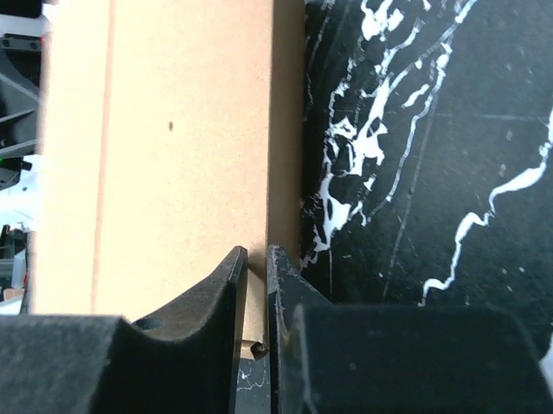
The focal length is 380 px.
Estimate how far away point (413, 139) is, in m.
0.132
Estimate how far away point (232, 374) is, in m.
0.114
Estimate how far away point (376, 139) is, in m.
0.150
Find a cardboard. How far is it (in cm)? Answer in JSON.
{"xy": [173, 86], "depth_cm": 17.5}
